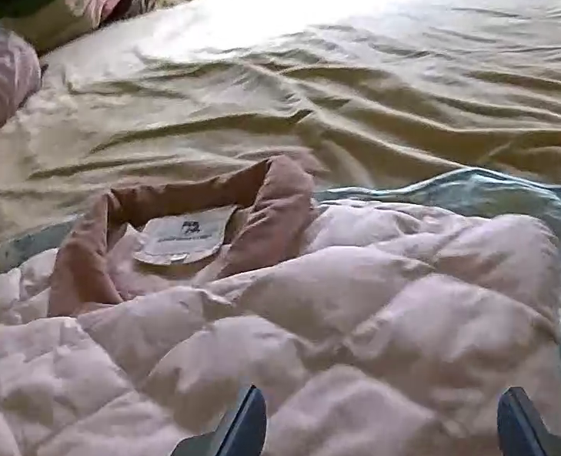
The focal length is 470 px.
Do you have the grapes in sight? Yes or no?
No
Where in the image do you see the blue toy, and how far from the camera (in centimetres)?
I can't tell, because I don't see any blue toy.
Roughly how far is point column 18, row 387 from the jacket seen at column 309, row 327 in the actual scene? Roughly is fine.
Around 18 cm, point to point.
